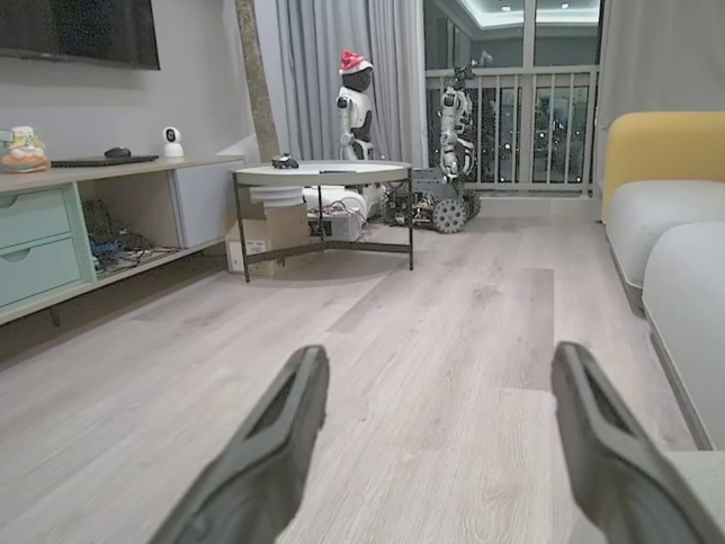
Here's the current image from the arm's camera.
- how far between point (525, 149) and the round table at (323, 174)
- 197.1 cm
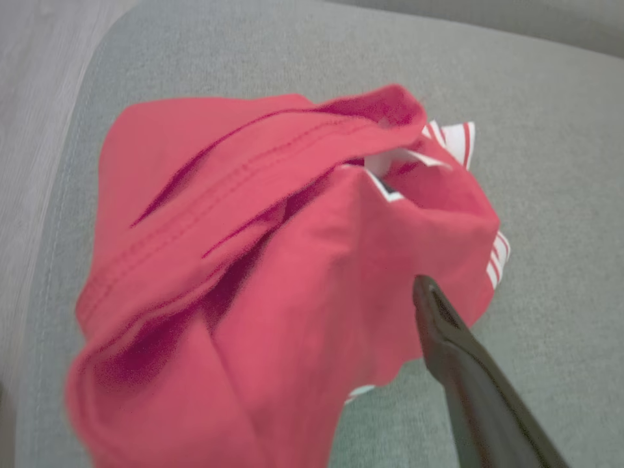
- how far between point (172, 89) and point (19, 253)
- 44.0 cm
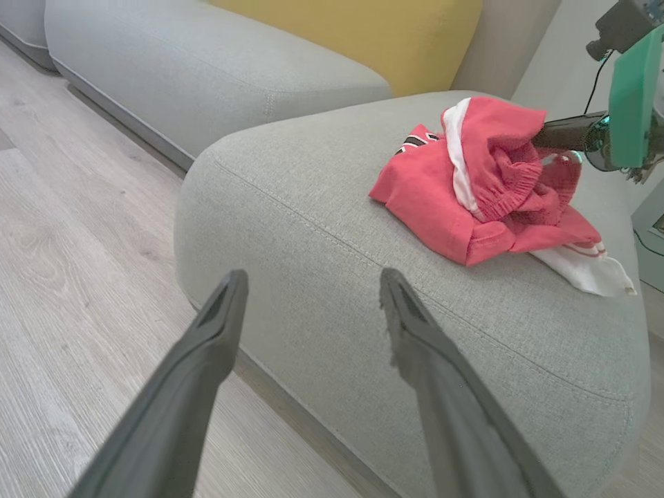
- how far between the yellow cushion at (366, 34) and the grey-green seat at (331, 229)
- 94.4 cm
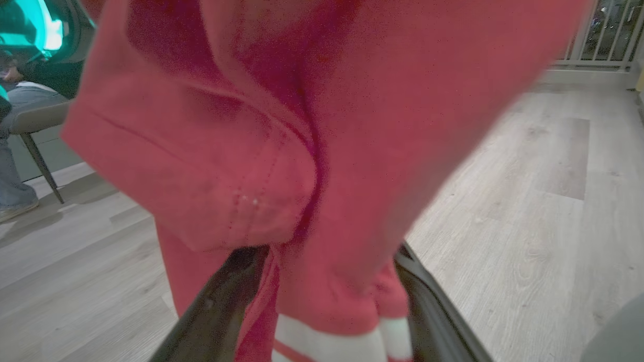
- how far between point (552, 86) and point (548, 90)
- 26.2 cm
